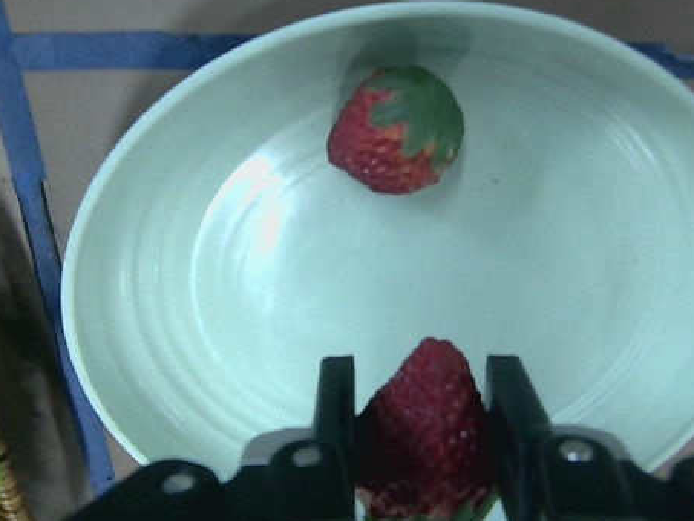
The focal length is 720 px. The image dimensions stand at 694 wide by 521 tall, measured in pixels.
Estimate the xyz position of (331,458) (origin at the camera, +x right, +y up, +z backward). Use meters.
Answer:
(-0.002, -0.030, -0.112)

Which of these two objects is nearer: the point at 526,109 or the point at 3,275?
the point at 526,109

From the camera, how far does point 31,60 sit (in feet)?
0.600

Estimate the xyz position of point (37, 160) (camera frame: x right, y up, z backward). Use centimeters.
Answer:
(-8.5, 2.8, -19.9)

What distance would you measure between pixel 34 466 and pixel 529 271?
0.194 meters

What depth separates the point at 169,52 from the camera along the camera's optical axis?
0.595 ft

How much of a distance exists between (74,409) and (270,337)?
82mm

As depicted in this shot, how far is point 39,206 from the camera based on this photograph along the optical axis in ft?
0.682

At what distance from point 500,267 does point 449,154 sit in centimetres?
5.8

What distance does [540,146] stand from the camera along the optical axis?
7.47 inches

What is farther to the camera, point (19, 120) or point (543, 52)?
point (19, 120)

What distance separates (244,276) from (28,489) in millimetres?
139

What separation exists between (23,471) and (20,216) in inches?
4.48

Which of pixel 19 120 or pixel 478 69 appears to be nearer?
pixel 478 69

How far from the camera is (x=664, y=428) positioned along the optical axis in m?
0.234

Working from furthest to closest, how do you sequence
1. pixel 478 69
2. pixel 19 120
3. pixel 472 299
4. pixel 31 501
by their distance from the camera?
pixel 31 501 → pixel 472 299 → pixel 19 120 → pixel 478 69

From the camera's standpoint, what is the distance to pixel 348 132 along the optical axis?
0.167 m

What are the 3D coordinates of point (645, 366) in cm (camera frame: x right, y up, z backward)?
(9.6, -3.4, -22.8)

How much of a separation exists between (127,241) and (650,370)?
164 mm

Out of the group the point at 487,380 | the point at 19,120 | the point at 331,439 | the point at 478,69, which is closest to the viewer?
the point at 331,439

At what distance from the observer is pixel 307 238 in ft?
0.679

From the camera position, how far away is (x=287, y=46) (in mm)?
155

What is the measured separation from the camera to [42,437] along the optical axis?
10.43 inches
